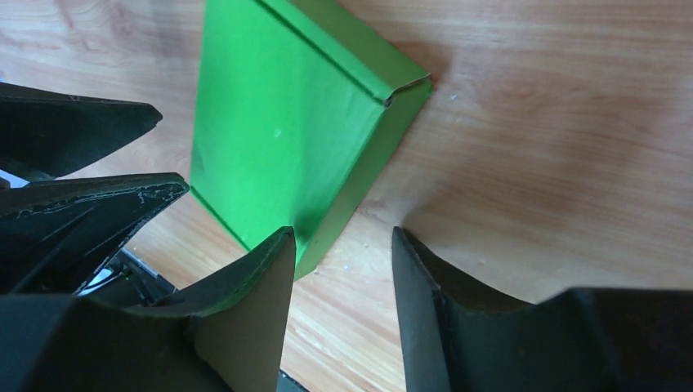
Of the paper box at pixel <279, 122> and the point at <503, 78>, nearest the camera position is the point at <503, 78>.
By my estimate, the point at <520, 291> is 0.126m from the camera.
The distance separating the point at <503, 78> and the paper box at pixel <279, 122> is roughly 0.075m.
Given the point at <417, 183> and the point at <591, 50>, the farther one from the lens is the point at <417, 183>.
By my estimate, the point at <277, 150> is 0.135m from the camera.
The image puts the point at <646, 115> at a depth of 0.084m.
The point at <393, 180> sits 0.140m from the camera.
